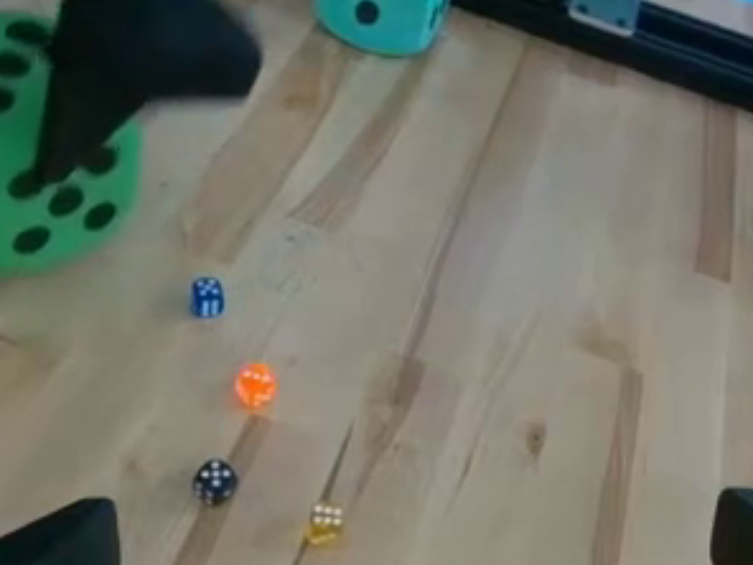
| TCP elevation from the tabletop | 21 cm. |
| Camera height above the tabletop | 31 cm. |
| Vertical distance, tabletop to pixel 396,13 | 3 cm. |
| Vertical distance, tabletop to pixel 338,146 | 0 cm. |
